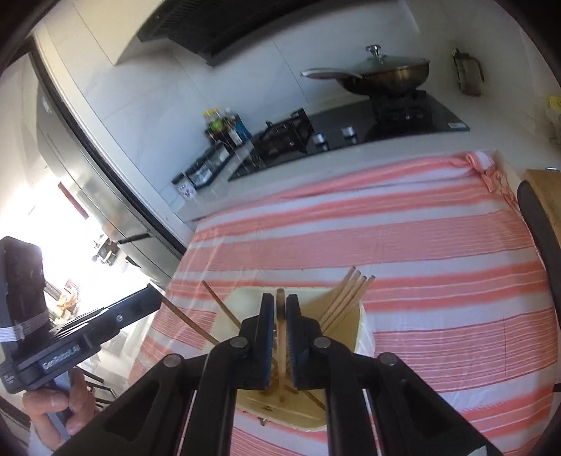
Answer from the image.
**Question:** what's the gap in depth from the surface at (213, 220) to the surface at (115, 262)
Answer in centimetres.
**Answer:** 329.6 cm

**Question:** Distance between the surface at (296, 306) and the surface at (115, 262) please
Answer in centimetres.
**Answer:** 538.7 cm

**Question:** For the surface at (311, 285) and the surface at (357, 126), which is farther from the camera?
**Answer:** the surface at (357, 126)

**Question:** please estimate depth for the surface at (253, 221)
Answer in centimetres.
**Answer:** 55.5 cm

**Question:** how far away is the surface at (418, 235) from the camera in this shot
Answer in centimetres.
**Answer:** 29.9 cm

